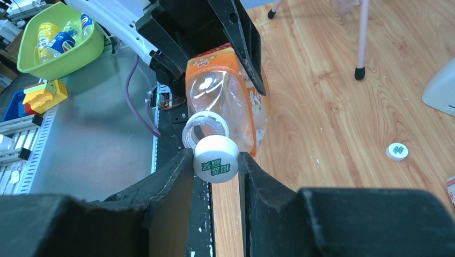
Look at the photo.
Operator: Camera distance of the white cap at (215, 163)? In cm, please. Tell me briefly.
Robot: The camera is 13.8 cm from the white cap at (215, 163).
